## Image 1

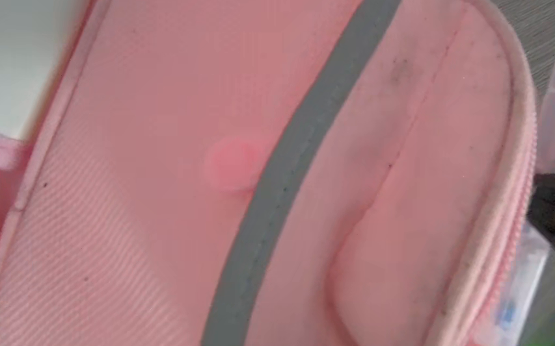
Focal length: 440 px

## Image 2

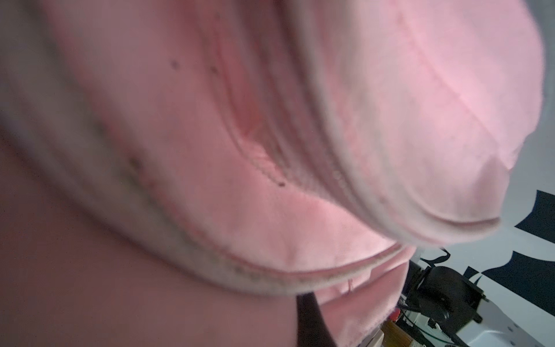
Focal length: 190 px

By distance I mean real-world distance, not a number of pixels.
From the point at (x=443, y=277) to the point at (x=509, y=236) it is 32.3 centimetres.
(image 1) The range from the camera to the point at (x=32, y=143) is 13.2 centimetres.
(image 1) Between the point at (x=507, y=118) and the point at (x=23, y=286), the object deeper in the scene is the point at (x=23, y=286).
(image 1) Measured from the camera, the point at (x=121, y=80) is 12.3 centimetres away.
